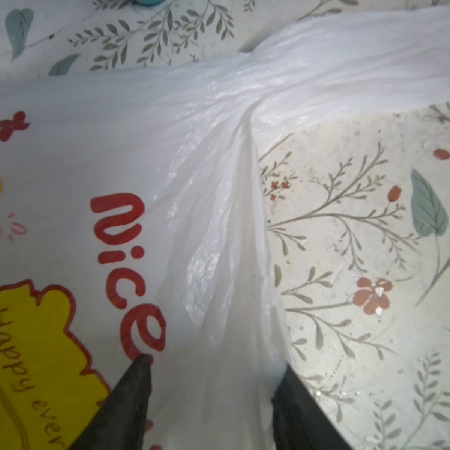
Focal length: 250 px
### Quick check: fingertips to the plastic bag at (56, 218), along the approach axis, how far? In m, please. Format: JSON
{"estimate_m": 0.060}

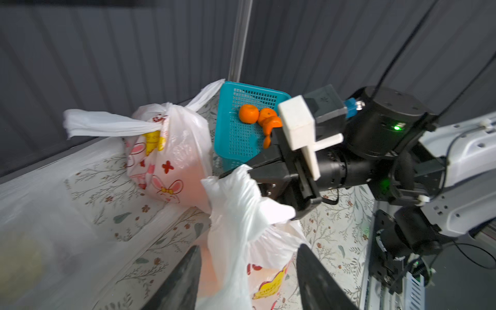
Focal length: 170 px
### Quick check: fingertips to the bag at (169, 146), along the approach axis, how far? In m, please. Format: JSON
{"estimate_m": 0.249}

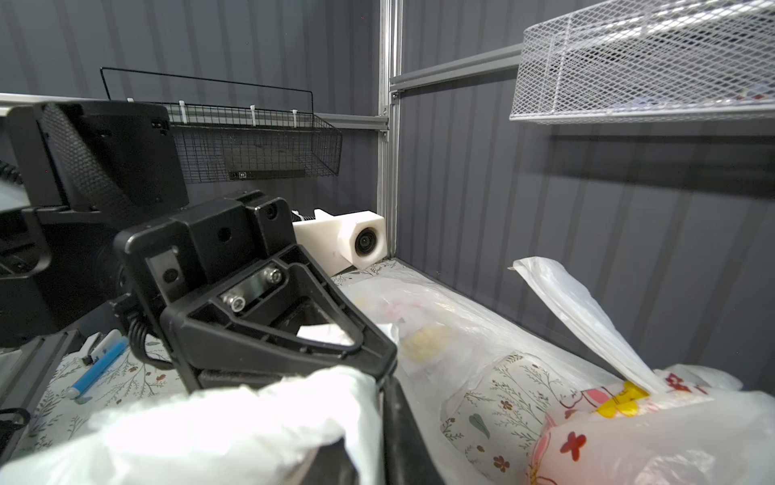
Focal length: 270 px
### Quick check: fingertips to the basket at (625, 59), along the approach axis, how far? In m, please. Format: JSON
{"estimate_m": 0.295}

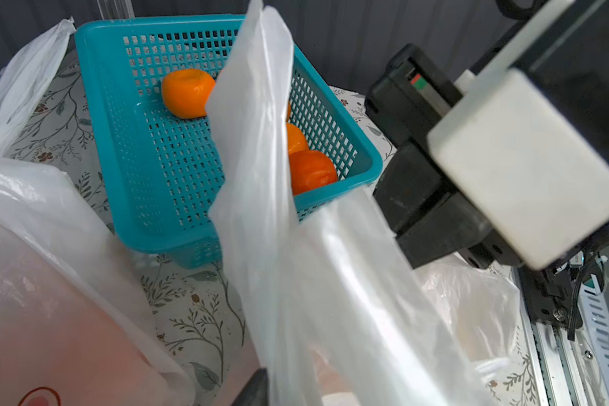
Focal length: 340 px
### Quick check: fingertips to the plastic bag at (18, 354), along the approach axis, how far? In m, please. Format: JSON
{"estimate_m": 0.079}

